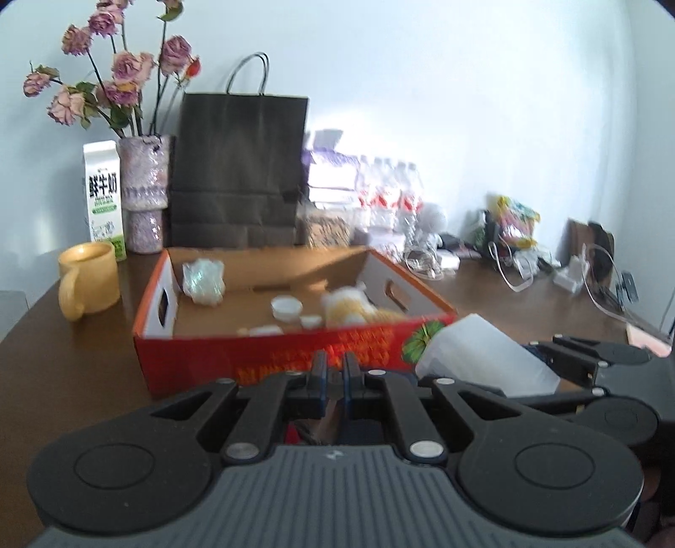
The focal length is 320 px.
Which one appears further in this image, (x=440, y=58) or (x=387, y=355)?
(x=440, y=58)

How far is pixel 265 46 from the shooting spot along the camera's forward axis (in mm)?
544

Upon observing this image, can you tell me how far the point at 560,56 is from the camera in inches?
27.81

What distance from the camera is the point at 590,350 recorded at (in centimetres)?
16.1

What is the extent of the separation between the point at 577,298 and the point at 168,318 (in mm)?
897

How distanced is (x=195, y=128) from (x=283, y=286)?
0.35 meters

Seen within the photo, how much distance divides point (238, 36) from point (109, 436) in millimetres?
759

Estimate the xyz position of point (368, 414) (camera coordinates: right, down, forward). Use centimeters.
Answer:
(1.1, 4.2, 9.4)

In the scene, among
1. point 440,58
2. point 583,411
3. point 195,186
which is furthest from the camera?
point 440,58

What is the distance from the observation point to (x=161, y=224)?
1.876ft

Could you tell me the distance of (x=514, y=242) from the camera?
87.2cm

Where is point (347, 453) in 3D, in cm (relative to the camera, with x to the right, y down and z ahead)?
(0.2, 3.5, 5.8)

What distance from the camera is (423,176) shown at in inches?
30.47

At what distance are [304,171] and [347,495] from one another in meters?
0.60

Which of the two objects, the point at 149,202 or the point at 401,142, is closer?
the point at 149,202

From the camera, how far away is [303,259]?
19.21 inches

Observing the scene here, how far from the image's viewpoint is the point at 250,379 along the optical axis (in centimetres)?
27.0

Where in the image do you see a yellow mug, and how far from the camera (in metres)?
(88, 278), 0.323 metres
